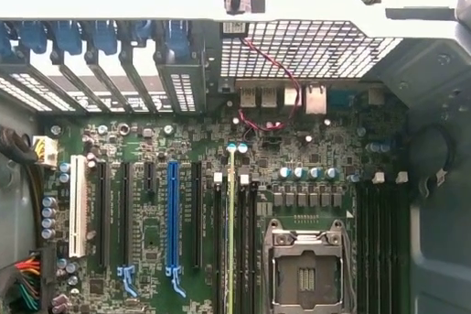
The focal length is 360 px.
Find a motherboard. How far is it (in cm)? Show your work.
Location: (187, 223)
Edges: (58, 247), (407, 242)
Size in pixels = sqrt((407 - 58)**2 + (247 - 242)**2) = 349 px
Actual size ~ 30.7 cm
Distance from the camera = focal length * actual size / size in pixels = 360 * 30.7 / 349 = 31.7 cm
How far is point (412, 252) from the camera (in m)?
0.31
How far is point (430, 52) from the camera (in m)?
0.21
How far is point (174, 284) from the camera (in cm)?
30.0
